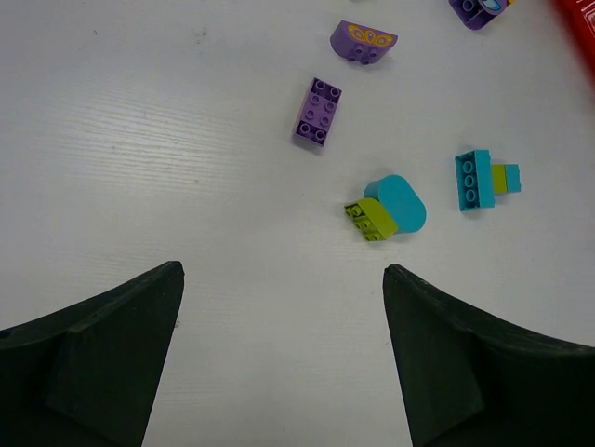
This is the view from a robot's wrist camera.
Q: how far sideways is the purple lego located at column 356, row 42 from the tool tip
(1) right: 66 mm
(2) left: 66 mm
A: 1
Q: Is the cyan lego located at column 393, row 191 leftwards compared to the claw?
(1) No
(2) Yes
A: 1
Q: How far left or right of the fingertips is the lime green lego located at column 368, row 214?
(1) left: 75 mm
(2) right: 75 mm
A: 2
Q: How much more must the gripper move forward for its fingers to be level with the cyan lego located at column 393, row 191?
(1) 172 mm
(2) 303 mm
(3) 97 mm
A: 1
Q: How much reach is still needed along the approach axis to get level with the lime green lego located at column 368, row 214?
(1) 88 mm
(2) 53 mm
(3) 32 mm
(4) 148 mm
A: 4
